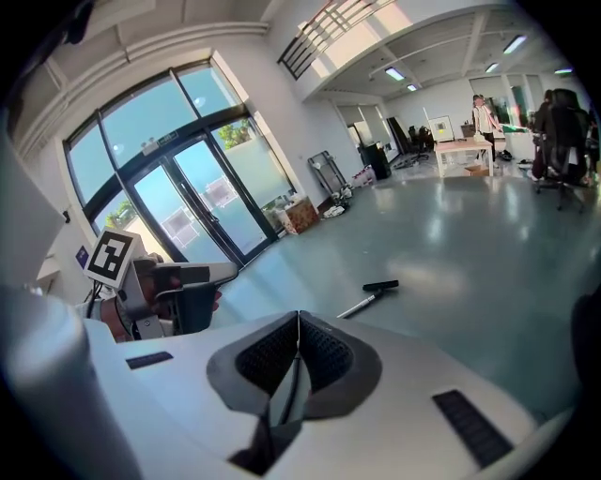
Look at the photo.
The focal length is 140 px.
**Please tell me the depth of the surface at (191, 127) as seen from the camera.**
Approx. 172.4 cm.

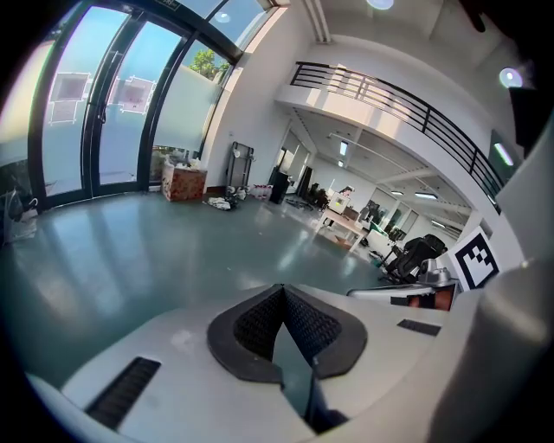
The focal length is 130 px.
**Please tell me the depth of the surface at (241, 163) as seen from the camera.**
Approx. 270.8 cm.

